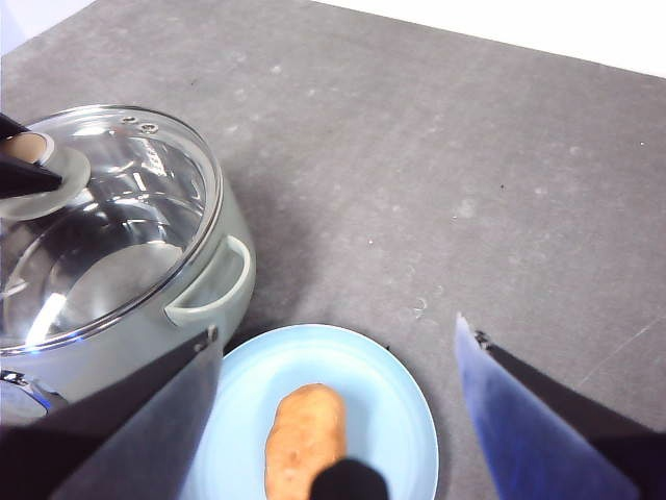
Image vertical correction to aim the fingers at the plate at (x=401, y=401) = Down.
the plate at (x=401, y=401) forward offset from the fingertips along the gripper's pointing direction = 19.6 cm.
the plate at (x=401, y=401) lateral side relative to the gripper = Right.
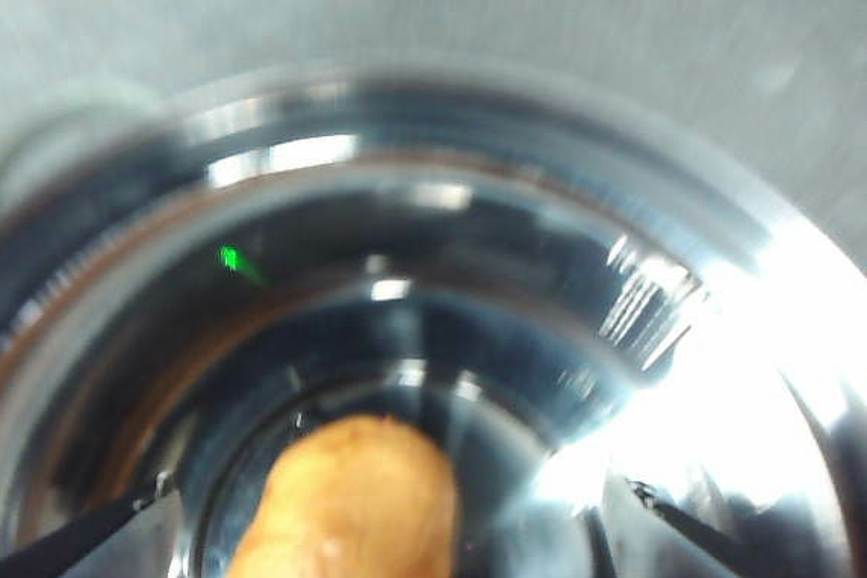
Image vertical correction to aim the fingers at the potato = Down.
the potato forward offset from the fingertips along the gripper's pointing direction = 1.6 cm.
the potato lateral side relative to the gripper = Left.
